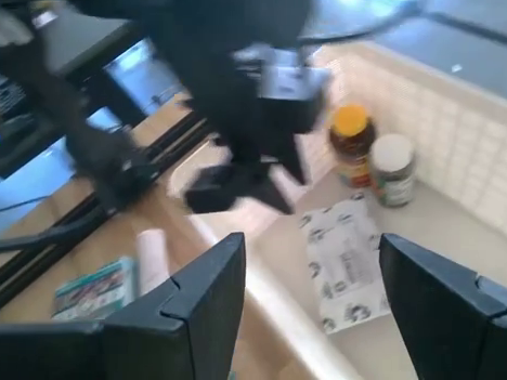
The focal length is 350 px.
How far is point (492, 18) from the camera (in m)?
1.882
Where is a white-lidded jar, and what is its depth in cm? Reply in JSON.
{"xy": [392, 154], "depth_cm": 46.2}
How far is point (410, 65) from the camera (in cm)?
39.8
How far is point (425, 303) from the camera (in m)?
0.079
